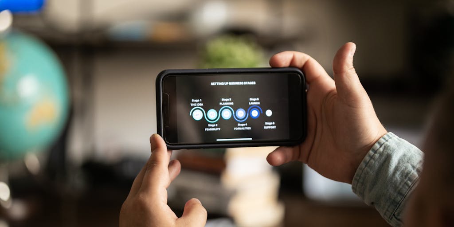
Work out how long the black phone case seen at 229,71 is.
Answer:
0.149 m
Depth reading at the black phone case seen at 229,71?
Answer:
0.674 m
How long is the smartphone seen at 231,107 in actual size?
Answer:
0.151 m
